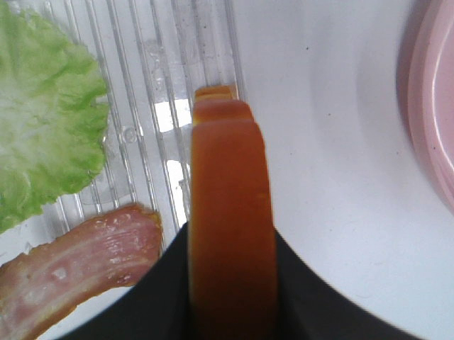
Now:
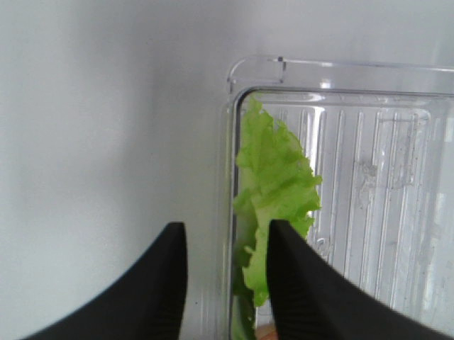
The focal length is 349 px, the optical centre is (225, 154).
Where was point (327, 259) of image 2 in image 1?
[137, 142]
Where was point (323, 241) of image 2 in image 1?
[129, 128]
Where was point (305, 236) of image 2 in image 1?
[102, 121]
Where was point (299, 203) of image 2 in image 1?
[83, 91]
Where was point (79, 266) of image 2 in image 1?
out of view
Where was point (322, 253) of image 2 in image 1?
[131, 139]
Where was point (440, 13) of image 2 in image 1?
out of view
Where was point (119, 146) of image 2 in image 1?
out of view
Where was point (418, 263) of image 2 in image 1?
hidden
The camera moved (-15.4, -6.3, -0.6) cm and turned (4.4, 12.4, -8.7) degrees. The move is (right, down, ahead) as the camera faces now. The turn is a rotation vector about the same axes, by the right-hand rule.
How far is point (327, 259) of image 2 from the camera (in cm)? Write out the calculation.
In image 1: (137, 142)
Lens distortion: small
With the camera's turn undone = (137, 142) rotated by (-4.4, -12.4, 8.7) degrees = (52, 149)
Disparity in x = 52 - 327 = -275 px
Pixels from centre = 52 - 225 = -173 px
Depth = (focal length · move right - pixels from centre · move ahead) / disparity = (349 · (-15.4) - (-173) · (-0.6)) / (-275) = (-5374.6 - 103.8) / (-275) = -5478.4 / (-275) = 19.9 cm
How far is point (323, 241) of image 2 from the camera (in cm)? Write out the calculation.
In image 1: (129, 128)
Lens distortion: small
With the camera's turn undone = (129, 128) rotated by (-4.4, -12.4, 8.7) degrees = (46, 132)
Disparity in x = 46 - 323 = -277 px
Pixels from centre = 46 - 225 = -179 px
Depth = (focal length · move right - pixels from centre · move ahead) / disparity = (349 · (-15.4) - (-179) · (-0.6)) / (-277) = (-5374.6 - 107.4) / (-277) = -5482 / (-277) = 19.8 cm
